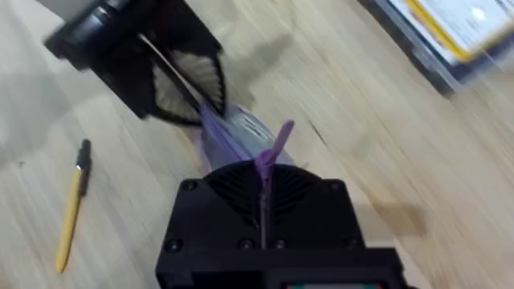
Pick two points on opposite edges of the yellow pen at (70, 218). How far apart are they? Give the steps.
Actual span ≈ 14.9 cm
Edges: (58, 272), (89, 140)
Apparent span = sqrt((89 - 58)^2 + (272 - 140)^2) = 136 px
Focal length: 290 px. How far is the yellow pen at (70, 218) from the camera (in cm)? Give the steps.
Depth = focal length * actual span / apparent span = 290 * 14.9 / 136 = 31.8 cm
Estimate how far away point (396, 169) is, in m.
0.317
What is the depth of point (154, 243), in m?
0.325
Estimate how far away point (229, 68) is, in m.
0.355
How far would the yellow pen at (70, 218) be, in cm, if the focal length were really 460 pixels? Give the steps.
Depth = focal length * actual span / apparent span = 460 * 14.9 / 136 = 50.4 cm
